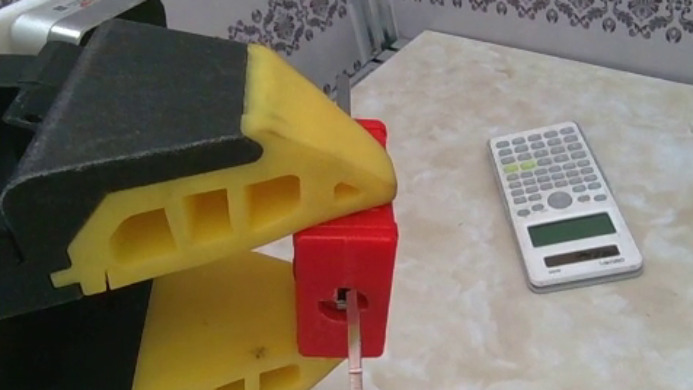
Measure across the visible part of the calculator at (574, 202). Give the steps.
Physical span ~ 7.9 cm
Opposite edges: (511, 222), (610, 192)
Apparent span = sqrt((610 - 511)**2 + (222 - 192)**2) = 103 px
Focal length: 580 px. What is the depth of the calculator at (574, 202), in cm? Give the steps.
Depth = focal length * physical span / apparent span = 580 * 7.9 / 103 = 44.5 cm
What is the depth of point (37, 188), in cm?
8.2
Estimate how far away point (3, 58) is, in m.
0.13
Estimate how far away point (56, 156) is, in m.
0.08
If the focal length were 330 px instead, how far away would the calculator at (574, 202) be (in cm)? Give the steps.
Depth = focal length * physical span / apparent span = 330 * 7.9 / 103 = 25.3 cm
